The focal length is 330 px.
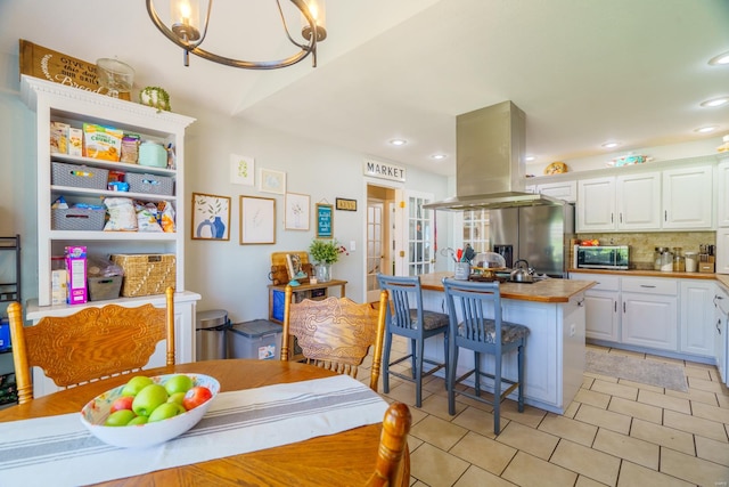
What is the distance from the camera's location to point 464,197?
3061 millimetres

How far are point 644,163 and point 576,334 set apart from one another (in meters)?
2.51

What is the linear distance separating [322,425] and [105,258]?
239 centimetres

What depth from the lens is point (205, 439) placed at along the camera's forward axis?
818 millimetres

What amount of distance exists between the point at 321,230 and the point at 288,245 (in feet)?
1.56

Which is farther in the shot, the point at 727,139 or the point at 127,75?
the point at 727,139

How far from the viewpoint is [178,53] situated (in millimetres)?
2473

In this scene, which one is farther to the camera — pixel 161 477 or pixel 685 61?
pixel 685 61

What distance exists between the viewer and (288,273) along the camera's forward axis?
3.42m

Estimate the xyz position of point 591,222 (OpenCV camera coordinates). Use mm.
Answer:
(2861, -258, 4129)

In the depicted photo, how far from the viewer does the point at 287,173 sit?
3586 mm

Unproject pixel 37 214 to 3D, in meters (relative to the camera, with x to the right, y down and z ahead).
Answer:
(-2.21, -0.19, 2.21)

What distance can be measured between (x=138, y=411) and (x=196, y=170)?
256cm

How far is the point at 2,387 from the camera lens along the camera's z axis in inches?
75.8

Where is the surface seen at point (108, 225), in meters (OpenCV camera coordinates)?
(-1.75, -0.12, 2.24)

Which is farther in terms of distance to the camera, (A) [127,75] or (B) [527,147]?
(B) [527,147]

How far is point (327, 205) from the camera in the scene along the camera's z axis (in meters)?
3.96

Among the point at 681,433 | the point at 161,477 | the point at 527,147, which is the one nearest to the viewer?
the point at 161,477

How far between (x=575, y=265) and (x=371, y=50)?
12.0ft

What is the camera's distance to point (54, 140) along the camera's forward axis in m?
2.05

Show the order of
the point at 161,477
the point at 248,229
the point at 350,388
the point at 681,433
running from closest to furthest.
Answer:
1. the point at 161,477
2. the point at 350,388
3. the point at 681,433
4. the point at 248,229

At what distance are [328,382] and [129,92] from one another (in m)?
2.50

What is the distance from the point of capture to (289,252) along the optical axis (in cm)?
359
